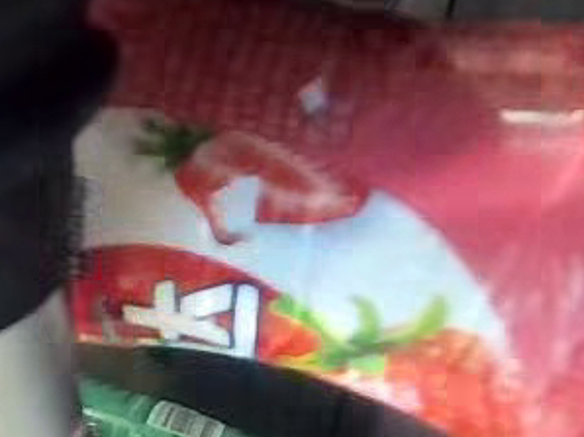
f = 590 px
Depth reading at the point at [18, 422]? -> approx. 0.070 meters
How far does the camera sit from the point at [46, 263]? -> approx. 0.063 meters
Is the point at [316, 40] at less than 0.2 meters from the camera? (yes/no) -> yes
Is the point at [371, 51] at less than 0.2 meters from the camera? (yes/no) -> yes
